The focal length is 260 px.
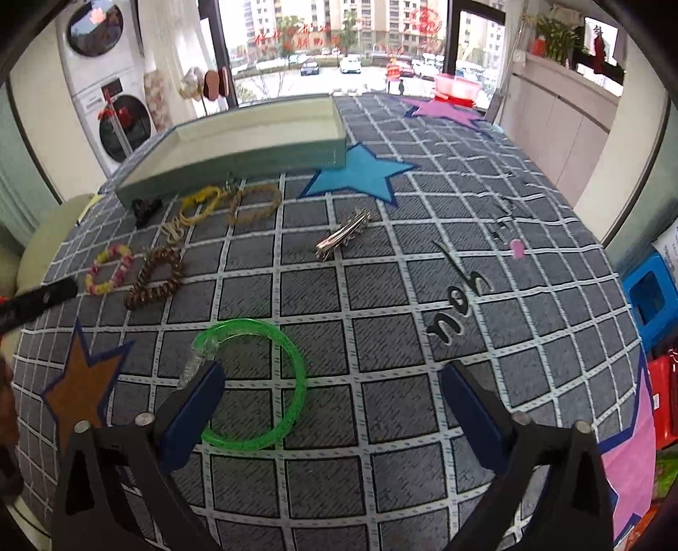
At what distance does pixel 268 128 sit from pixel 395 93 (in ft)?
6.38

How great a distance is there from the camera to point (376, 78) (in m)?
1.53

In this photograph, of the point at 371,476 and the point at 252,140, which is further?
the point at 252,140

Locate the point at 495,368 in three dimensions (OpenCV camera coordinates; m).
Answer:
(0.100, 0.048, 0.131)

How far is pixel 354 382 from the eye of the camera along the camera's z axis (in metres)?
0.13

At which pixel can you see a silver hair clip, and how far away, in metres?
(343, 235), 0.187 metres

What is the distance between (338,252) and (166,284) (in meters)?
0.13

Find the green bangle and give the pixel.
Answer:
(254, 382)

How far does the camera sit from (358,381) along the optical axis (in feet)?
0.44

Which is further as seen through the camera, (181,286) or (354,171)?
(354,171)

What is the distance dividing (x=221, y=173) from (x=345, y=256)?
0.17 metres

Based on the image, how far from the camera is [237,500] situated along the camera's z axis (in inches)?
3.80

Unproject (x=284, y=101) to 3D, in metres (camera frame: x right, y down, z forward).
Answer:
(-0.079, -0.311, 0.345)

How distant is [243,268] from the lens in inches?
7.16

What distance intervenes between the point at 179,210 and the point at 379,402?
259 millimetres

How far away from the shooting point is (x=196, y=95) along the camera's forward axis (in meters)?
1.28

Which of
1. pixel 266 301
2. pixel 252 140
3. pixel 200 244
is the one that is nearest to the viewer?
pixel 266 301

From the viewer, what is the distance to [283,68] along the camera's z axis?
1469 millimetres

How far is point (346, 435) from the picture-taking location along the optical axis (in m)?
0.12
